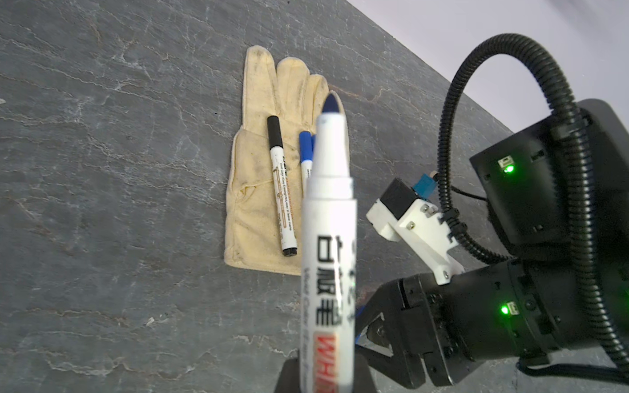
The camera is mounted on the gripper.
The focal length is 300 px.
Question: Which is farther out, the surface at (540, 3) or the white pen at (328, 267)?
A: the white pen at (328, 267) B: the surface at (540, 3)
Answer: B: the surface at (540, 3)

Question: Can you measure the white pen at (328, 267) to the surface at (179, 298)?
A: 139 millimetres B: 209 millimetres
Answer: B: 209 millimetres

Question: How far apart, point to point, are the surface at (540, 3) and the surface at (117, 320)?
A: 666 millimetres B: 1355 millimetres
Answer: A: 666 millimetres

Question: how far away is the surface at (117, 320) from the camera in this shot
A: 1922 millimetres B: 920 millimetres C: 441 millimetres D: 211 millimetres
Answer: D: 211 millimetres

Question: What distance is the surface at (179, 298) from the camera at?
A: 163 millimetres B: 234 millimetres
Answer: B: 234 millimetres

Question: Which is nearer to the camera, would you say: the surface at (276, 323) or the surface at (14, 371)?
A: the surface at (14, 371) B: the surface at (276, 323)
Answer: A: the surface at (14, 371)

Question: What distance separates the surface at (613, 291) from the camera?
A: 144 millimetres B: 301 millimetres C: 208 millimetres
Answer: A: 144 millimetres

